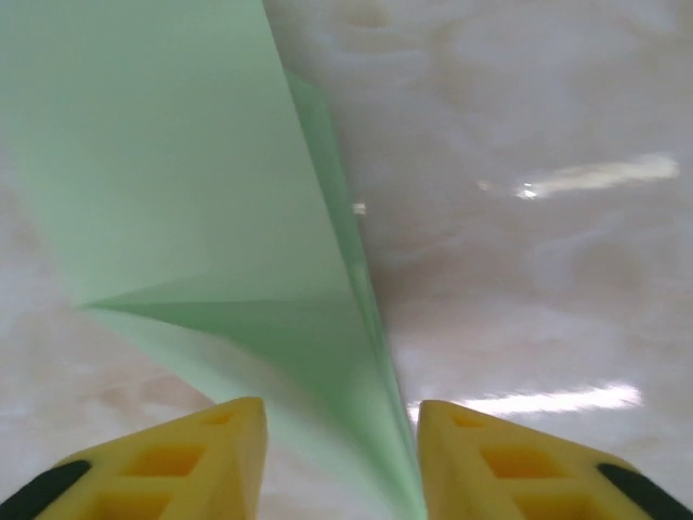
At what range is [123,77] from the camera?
119 millimetres

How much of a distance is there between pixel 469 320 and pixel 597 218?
0.142 feet

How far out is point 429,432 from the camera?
0.085 m

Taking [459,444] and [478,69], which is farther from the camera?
[478,69]

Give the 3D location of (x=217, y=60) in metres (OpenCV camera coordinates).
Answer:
(-0.033, -0.055, 0.115)

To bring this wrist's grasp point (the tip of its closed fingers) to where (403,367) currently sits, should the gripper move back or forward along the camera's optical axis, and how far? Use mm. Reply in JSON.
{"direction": "forward", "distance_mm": 35}

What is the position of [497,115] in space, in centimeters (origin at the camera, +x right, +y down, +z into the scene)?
(4.1, -3.9, 11.0)

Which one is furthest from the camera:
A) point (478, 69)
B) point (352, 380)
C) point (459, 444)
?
point (352, 380)

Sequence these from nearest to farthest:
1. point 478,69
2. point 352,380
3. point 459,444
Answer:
point 459,444 < point 478,69 < point 352,380

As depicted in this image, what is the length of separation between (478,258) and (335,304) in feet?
0.140

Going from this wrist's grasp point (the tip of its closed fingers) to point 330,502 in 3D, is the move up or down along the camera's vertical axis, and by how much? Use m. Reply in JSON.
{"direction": "down", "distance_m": 0.046}

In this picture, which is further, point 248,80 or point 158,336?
point 158,336

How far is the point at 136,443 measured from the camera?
7.0 centimetres

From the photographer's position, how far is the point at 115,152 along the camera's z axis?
4.88 inches

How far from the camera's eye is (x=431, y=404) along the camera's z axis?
0.087 meters

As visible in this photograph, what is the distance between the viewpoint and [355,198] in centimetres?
11.9

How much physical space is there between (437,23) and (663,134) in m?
0.063

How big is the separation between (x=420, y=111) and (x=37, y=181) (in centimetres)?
11.8

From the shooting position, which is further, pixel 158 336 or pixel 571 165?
pixel 158 336

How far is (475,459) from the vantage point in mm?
66

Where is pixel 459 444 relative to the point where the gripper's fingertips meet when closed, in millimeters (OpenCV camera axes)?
(19, -4, -23)

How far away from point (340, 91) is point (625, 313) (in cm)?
9.9

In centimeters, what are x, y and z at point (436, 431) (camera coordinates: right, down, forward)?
(1.8, 3.1, 7.9)

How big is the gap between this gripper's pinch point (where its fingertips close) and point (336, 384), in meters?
0.036

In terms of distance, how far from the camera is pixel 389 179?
0.117 m

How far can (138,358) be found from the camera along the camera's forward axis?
0.461 ft

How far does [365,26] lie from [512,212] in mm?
62
